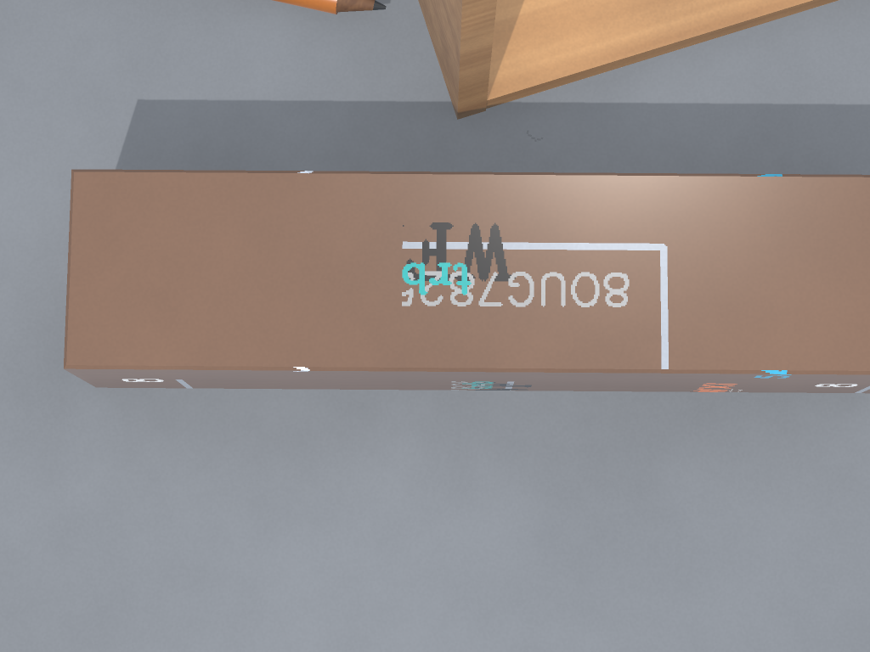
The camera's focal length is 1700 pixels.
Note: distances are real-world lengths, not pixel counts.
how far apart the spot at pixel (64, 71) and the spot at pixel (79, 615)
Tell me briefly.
139 millimeters or so.
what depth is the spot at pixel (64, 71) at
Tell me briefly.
About 440 millimeters from the camera.
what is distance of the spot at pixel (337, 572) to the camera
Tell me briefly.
It's 421 millimeters away.
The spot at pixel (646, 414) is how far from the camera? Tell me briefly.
Maybe 427 millimeters.
